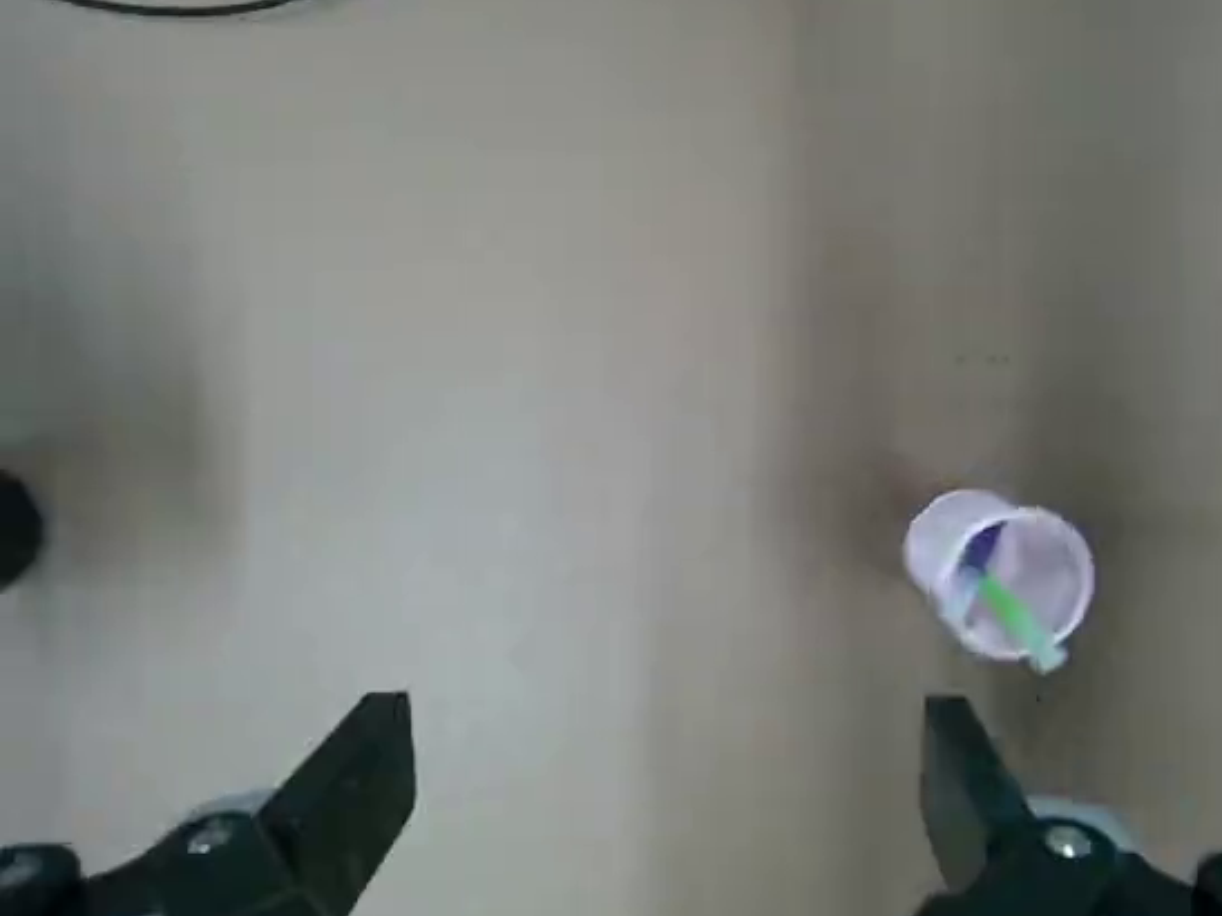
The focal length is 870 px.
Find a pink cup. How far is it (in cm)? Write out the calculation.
Pixel: (1055, 564)
Edges: (932, 501), (1066, 635)
Apparent size = sqrt((1066 - 932)**2 + (635 - 501)**2) = 190 px
Real size ~ 12.0 cm
Depth = focal length * real size / apparent size = 870 * 12.0 / 190 = 54.9 cm
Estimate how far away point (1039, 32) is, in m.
0.580
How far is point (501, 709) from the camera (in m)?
0.602
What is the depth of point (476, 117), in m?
0.568
